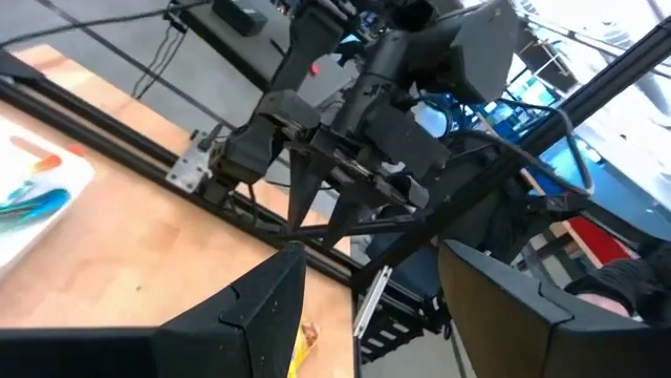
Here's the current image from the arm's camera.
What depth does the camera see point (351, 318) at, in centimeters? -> 69.2cm
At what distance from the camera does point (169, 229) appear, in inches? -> 21.5in
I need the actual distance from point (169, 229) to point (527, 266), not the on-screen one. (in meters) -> 4.328m
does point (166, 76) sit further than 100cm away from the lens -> yes
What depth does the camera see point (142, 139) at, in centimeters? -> 61.3cm
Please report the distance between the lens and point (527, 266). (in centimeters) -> 398.0cm
